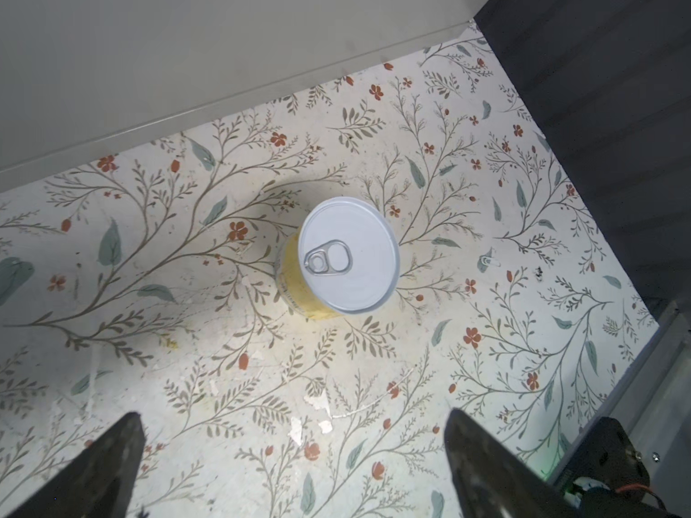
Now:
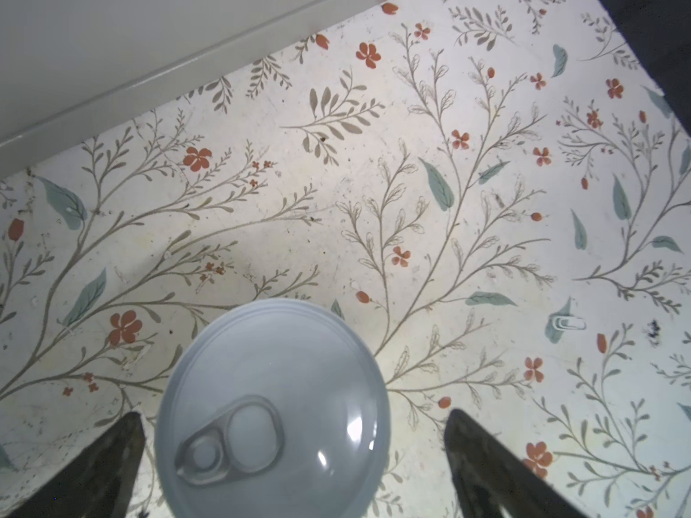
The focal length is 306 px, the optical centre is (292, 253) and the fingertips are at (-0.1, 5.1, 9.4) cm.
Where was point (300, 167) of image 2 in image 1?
[337, 152]
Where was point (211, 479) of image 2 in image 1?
[321, 270]
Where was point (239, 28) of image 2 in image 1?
[309, 67]
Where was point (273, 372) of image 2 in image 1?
[345, 229]
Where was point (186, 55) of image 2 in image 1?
[275, 80]
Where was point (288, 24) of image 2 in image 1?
[331, 68]
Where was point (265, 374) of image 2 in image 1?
[342, 231]
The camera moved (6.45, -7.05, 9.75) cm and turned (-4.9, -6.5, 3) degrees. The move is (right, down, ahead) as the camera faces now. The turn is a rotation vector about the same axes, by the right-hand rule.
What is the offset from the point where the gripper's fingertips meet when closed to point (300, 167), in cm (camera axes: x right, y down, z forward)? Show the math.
Same point in image 1: (337, 152)
Lens distortion: small
With the camera's turn undone = (337, 152) rotated by (4.9, 6.5, -3) degrees = (369, 116)
Shift in x = 369 - 300 = 69 px
Pixels from centre = 369 - 292 = 77 px
Depth = (focal length * move right - pixels from centre * move ahead) / shift = (306 * 6.45 - 77 * 9.75) / 69 = (1973.7 - 750.75) / 69 = 1222.95 / 69 = 17.7 cm
Right of the camera ~ 0.5 cm
Down from the camera ~ -4.7 cm
From the fingertips = (right, down, depth) - fingertips = (0.5, -4.7, 17.7) - (-0.1, 5.1, 9.4) = (0.6, -9.8, 8.3) cm
Is that point where the fingertips would close? no
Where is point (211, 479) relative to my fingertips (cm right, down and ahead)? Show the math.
Same point in image 1: (321, 270)
Lens distortion: small
With the camera's turn undone = (321, 270) rotated by (4.9, 6.5, -3) degrees = (357, 241)
Shift in y = 241 - 479 = -238 px
Pixels from centre = 241 - 253 = -12 px
Depth = (focal length * move down - pixels from centre * move ahead) / shift = (306 * (-7.05) - (-12) * 9.75) / (-238) = (-2157.3 - (-117)) / (-238) = -2040.3 / (-238) = 8.6 cm
Right of the camera ~ -2.3 cm
Down from the camera ~ 5.9 cm
From the fingertips = (right, down, depth) - fingertips = (-2.3, 5.9, 8.6) - (-0.1, 5.1, 9.4) = (-2.2, 0.8, -0.8) cm
Is that point where the fingertips would close? maybe
